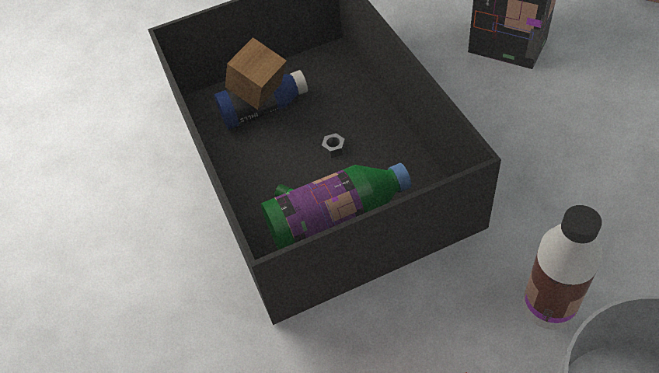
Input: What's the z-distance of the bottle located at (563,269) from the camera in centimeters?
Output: 55.3 cm
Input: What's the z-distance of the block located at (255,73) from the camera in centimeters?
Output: 75.8 cm
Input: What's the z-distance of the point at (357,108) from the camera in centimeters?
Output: 84.3 cm
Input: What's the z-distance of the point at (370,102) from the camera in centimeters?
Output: 84.8 cm
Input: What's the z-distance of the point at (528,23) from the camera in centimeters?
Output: 81.0 cm
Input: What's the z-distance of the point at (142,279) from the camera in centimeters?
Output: 71.8 cm
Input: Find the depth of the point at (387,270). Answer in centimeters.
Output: 68.8 cm
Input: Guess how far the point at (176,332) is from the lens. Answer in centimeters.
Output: 67.4 cm
